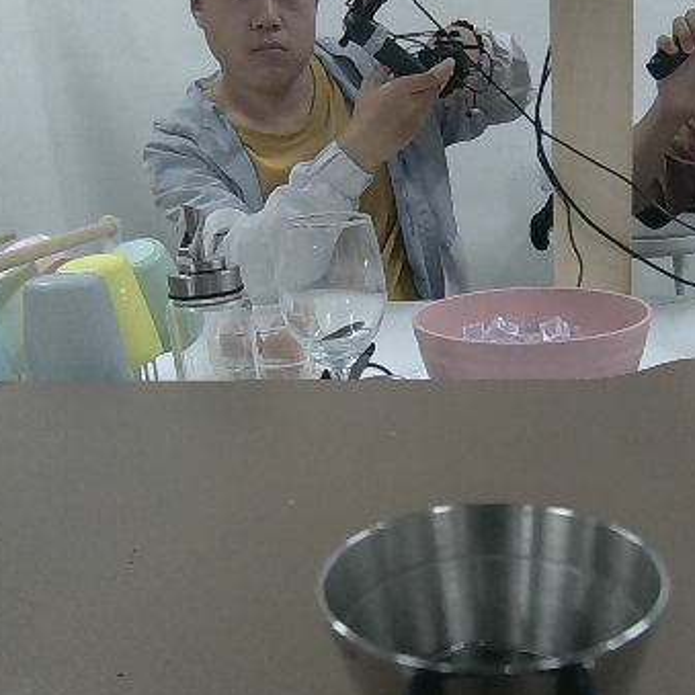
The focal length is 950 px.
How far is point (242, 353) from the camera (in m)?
0.681
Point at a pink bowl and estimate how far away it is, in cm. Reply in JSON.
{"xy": [456, 357], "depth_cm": 71.5}
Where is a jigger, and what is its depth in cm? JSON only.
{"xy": [493, 624], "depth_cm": 15.3}
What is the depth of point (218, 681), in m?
0.306
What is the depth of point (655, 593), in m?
0.132
